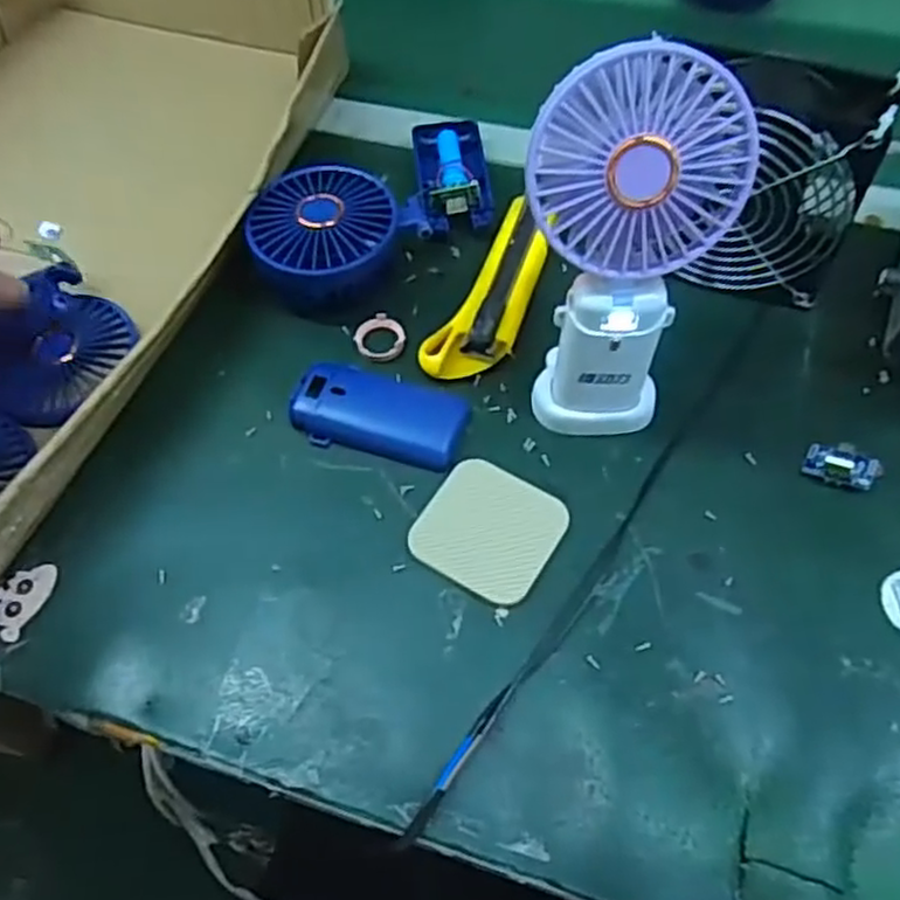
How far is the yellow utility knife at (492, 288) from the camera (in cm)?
46.7
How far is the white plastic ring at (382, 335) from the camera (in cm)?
46.4
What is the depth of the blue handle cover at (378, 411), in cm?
43.2
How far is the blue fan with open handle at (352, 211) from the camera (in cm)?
48.7
